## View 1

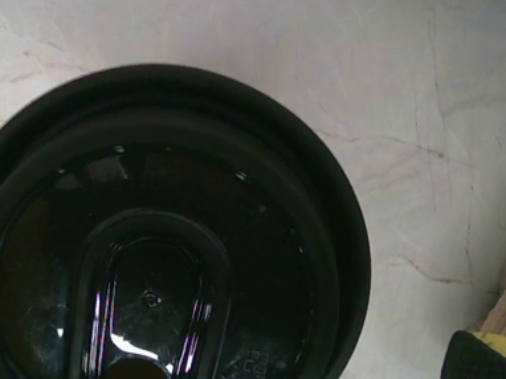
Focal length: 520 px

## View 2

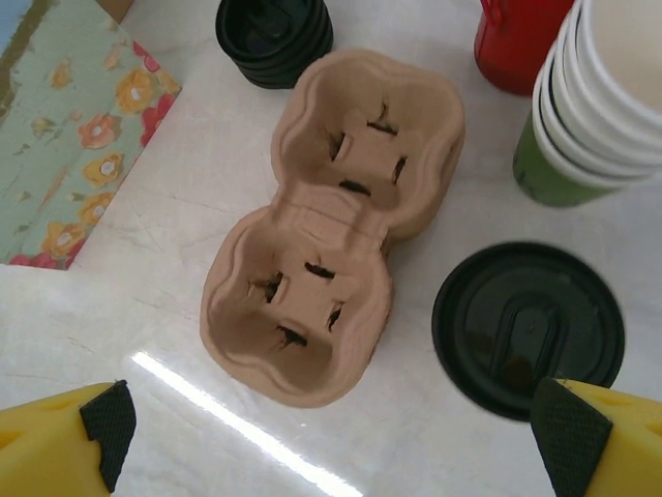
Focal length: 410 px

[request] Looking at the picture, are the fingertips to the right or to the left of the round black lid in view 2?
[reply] left
